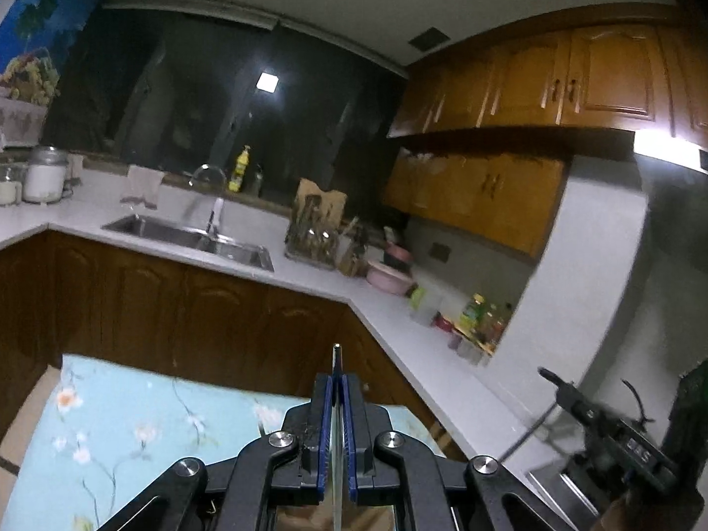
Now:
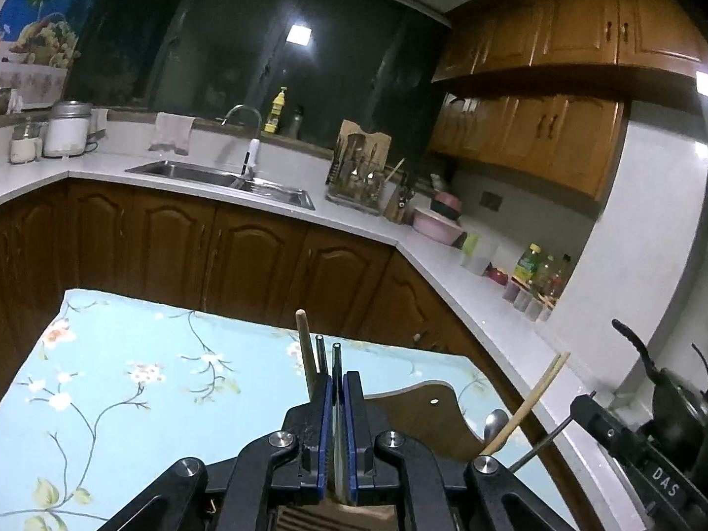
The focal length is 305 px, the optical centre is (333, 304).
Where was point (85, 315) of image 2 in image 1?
[88, 382]
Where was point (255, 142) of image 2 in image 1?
[219, 201]
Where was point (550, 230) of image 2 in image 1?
[494, 279]
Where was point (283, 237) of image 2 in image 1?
[245, 297]
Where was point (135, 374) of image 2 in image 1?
[137, 433]
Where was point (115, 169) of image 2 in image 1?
[91, 225]
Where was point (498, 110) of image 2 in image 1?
[446, 167]
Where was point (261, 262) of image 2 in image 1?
[225, 319]
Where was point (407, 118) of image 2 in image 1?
[363, 173]
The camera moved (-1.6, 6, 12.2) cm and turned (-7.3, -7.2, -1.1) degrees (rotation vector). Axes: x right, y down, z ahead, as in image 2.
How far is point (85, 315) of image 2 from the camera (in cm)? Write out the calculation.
Match in image 1: (88, 382)
Lens distortion: too large to triangulate
Depth by eye: about 34.3 cm
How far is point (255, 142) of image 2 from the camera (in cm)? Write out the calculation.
Match in image 1: (219, 201)
Lens distortion: too large to triangulate
Depth by eye: about 127.9 cm
